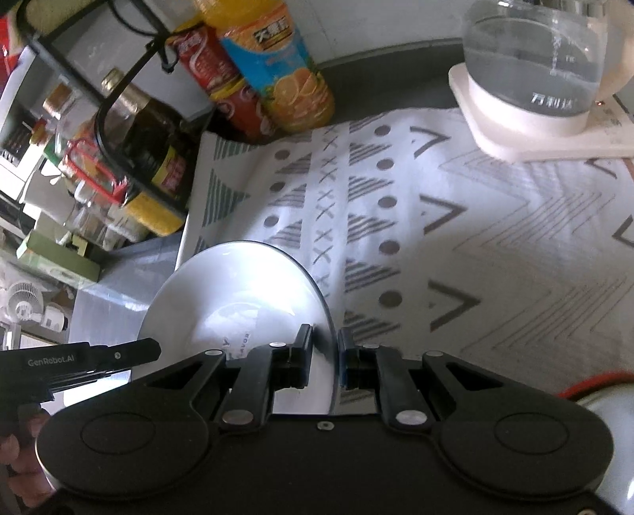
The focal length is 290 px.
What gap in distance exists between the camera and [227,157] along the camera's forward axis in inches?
13.48

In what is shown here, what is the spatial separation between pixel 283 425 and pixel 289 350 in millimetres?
47

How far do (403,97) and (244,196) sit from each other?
0.226 m

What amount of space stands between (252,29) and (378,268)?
255 millimetres

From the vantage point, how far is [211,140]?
31.8 centimetres

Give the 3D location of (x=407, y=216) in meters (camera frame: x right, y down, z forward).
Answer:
(0.073, -0.041, 0.253)

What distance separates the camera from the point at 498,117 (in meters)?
0.219

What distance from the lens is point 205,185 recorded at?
312 millimetres

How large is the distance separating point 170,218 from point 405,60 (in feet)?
1.141

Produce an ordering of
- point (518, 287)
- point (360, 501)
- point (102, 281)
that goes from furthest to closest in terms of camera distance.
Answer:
point (102, 281), point (518, 287), point (360, 501)

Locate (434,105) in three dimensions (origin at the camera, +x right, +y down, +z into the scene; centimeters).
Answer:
(12.4, -18.0, 28.7)

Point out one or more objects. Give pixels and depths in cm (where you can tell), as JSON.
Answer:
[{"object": "glass kettle", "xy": [543, 67]}, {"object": "orange juice bottle", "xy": [272, 63], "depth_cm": 24.9}, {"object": "red can", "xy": [213, 75], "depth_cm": 28.2}]

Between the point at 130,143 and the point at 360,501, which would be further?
the point at 130,143

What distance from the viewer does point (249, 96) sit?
316mm

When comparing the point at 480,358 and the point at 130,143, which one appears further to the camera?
the point at 130,143

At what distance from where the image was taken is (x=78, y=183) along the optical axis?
30.7 centimetres

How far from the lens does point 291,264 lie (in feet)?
0.494

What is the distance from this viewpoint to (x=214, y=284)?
0.619ft
